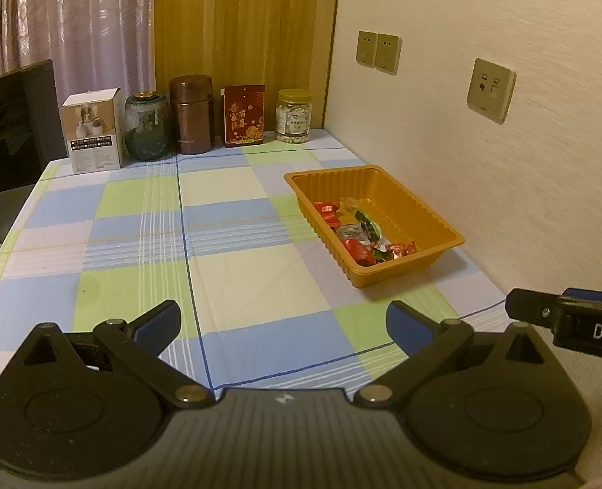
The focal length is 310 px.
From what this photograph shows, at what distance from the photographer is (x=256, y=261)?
472 millimetres

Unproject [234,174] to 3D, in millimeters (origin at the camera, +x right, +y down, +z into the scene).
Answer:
(-148, -157, 684)

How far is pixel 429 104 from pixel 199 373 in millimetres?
592

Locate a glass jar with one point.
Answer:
[147, 127]

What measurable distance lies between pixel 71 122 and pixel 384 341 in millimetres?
756

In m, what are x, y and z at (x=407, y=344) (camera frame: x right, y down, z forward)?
(0.043, 0.041, 0.118)

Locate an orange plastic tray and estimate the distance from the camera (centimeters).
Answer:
[418,209], 52.8 centimeters

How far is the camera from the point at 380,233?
1.673ft

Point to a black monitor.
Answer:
[0, 125]

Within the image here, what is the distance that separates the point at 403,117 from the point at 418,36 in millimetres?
185

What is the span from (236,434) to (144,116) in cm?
76.0

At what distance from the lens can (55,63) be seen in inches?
39.86

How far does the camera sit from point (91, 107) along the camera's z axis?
0.539m

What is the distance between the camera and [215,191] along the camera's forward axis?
62.1 centimetres

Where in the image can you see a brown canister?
(190, 112)

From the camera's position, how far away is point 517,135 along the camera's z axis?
37.9 centimetres

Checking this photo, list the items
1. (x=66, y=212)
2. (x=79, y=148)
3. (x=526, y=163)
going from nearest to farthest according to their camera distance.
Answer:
(x=526, y=163) → (x=66, y=212) → (x=79, y=148)

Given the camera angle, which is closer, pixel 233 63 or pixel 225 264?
pixel 225 264

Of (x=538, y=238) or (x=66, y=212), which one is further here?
(x=66, y=212)

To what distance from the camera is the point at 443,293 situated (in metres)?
0.448

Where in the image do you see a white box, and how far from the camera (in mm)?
[92,131], 575 mm

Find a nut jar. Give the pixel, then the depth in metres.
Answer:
[294, 114], 0.789 metres

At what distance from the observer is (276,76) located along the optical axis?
0.795 m
